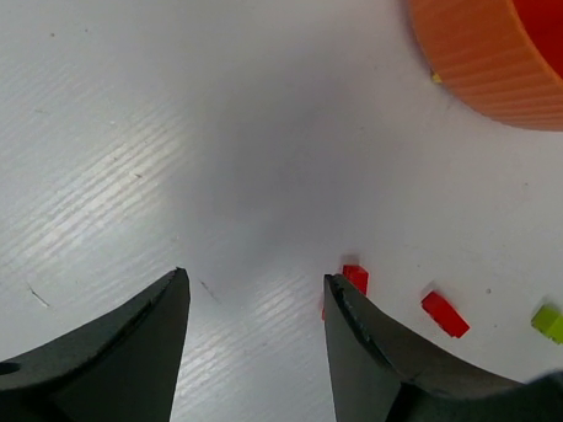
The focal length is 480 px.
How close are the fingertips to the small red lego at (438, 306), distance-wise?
0.15 metres.
